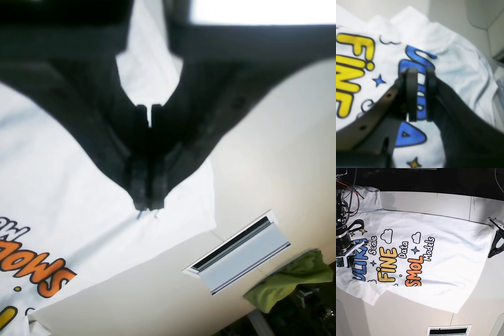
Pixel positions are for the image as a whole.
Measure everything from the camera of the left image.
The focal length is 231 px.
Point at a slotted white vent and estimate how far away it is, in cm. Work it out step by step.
Pixel: (239, 253)
Edges: (203, 280), (278, 228)
Span in the image = √((278 − 203)² + (280 − 228)²) = 91 px
Actual span ≈ 25.0 cm
Depth = focal length × actual span ÷ span in the image = 231 × 25.0 ÷ 91 = 63.5 cm
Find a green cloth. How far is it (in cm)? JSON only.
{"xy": [289, 279], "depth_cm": 89.1}
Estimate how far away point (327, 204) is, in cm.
65.8
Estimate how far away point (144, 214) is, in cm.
36.4
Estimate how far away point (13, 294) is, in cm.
36.0
